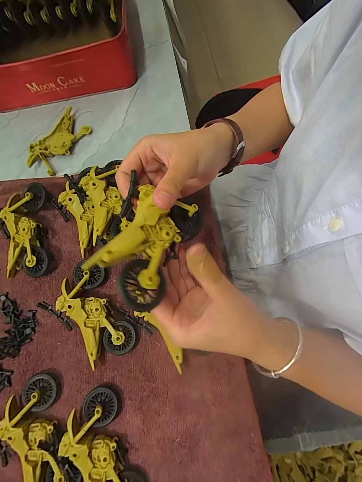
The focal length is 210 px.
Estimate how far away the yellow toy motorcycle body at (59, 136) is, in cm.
31.1
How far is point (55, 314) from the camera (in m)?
0.244
